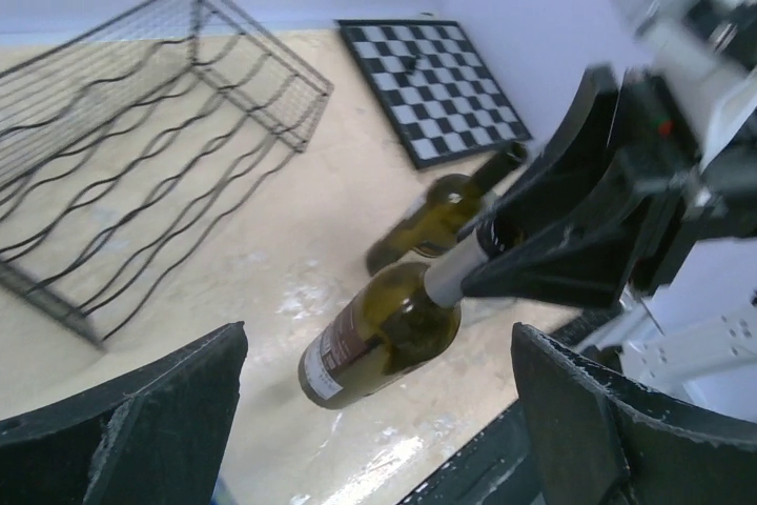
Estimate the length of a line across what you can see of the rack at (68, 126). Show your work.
Actual size ≈ 30.0 cm
Edge pixels: (31, 57), (207, 236)
Size in the image = √((207 − 31)² + (236 − 57)²) = 251 px
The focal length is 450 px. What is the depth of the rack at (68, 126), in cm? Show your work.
Distance from the camera = focal length × actual size ÷ size in the image = 450 × 30.0 ÷ 251 = 53.8 cm
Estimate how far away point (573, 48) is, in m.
0.823
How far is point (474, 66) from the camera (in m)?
0.936
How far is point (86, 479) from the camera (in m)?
0.069
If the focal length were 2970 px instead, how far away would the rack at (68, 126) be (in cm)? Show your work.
Distance from the camera = focal length × actual size ÷ size in the image = 2970 × 30.0 ÷ 251 = 355.0 cm
